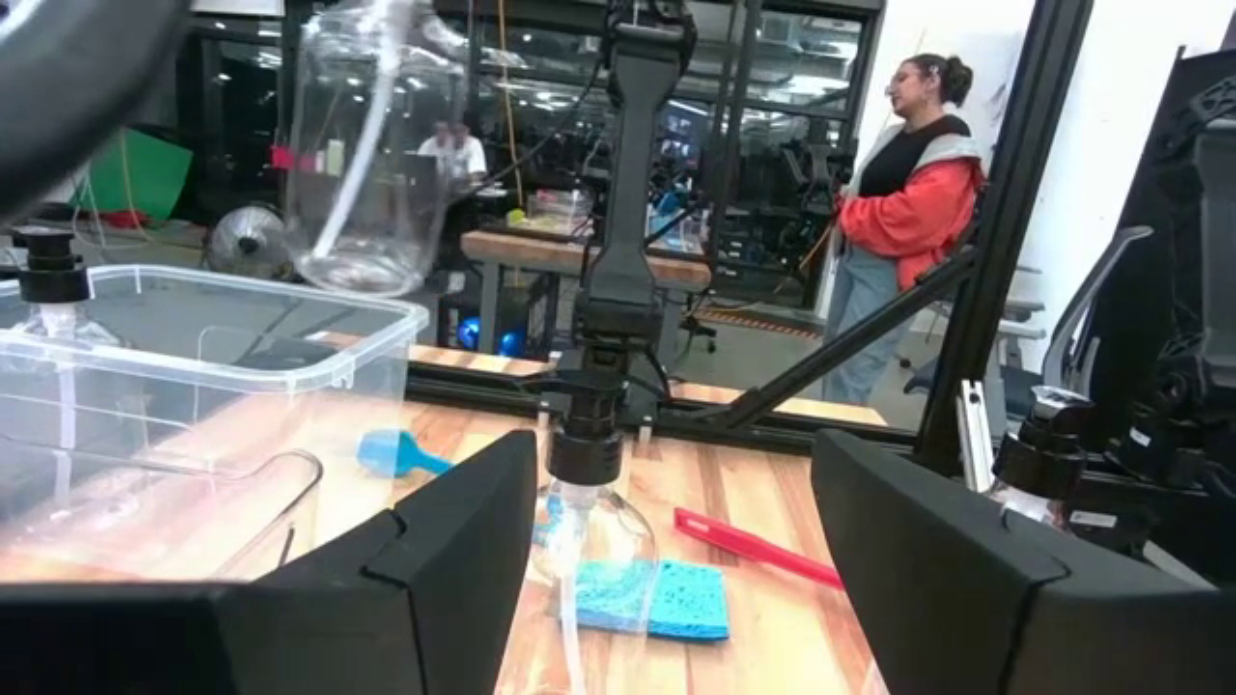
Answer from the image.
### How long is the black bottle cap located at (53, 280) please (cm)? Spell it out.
Four centimetres

